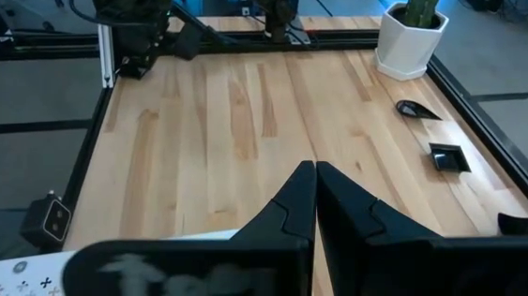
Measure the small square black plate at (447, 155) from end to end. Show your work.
Real span ~ 6.3 cm
Edges: (431, 156), (465, 159)
Apparent span = sqrt((465 - 431)**2 + (159 - 156)**2) = 34 px
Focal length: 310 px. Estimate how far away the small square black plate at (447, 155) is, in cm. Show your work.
Distance from the camera = focal length * real span / apparent span = 310 * 6.3 / 34 = 57.4 cm
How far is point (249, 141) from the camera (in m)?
0.558
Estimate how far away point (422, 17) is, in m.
0.655
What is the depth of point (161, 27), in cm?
56.3
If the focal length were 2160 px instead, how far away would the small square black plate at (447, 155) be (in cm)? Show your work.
Distance from the camera = focal length * real span / apparent span = 2160 * 6.3 / 34 = 400.2 cm
